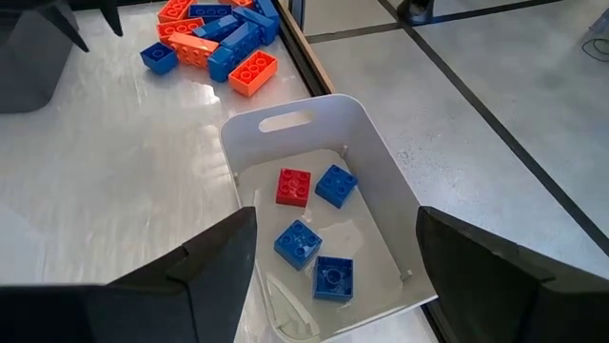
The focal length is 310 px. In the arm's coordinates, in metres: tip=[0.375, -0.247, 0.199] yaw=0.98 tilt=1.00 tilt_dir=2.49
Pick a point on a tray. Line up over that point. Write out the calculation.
Tray: at (382, 191)
Spot straight below the gripper: (296, 327)
Error right in the picture ≈ 0.075 m
Error up in the picture ≈ 0.108 m
Picture right, in the arm's axes = (cos(yaw), sin(yaw)) = (cos(0.98), sin(0.98)) = (0.557, 0.830)
Picture up, in the arm's axes = (-sin(yaw), cos(yaw)) = (-0.830, 0.557)
Move = error right × picture right + error up × picture up = 0.075 × (0.557, 0.830) + 0.108 × (-0.830, 0.557) = (-0.048, 0.122) m
Goal = tip + move = (0.375, -0.247) + (-0.048, 0.122) = (0.327, -0.125) m
Distance to move = √((-0.048)² + 0.122²) = 0.131 m
Lined up before the move (within 0.02 m)? 0.131 ≥ 0.02, so no
